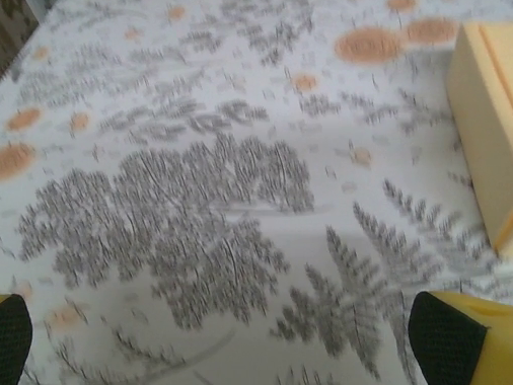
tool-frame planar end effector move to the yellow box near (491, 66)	4.6in right and 1.5in up.
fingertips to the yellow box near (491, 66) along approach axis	3.9in.
